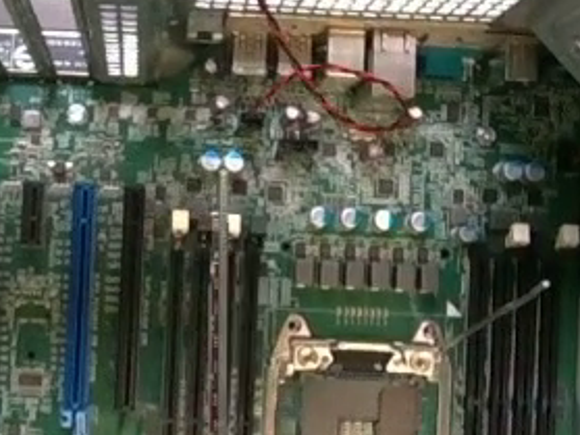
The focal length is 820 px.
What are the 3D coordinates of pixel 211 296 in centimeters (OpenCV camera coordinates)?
(-3.3, 3.2, 33.3)

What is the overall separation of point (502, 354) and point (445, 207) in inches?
2.58

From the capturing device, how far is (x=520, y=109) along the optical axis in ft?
1.21

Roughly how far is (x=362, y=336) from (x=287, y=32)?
12.7 cm

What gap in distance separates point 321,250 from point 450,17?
0.335 ft

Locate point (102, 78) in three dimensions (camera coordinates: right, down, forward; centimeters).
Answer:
(-7.6, -5.6, 32.8)

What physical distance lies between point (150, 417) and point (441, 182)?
0.16m

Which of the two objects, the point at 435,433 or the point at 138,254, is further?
the point at 435,433

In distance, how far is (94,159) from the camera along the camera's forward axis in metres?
0.33

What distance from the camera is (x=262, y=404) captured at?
33.7 centimetres

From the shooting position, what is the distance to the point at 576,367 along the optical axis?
14.24 inches

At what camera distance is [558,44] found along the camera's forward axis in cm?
31.1

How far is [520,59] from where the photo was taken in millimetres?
343

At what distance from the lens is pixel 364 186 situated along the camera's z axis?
1.159 ft

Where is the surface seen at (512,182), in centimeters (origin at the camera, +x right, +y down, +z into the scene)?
(9.1, -1.4, 36.3)

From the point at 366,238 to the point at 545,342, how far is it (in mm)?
86

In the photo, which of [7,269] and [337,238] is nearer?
[7,269]

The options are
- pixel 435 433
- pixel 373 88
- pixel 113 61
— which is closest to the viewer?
pixel 113 61

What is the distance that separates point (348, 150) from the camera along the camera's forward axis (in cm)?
35.3

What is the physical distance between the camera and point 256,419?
336 millimetres

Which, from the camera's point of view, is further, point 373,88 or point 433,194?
point 433,194

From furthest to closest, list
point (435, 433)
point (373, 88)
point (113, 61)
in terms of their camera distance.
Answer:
point (435, 433), point (373, 88), point (113, 61)

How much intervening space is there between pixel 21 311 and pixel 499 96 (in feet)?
0.72
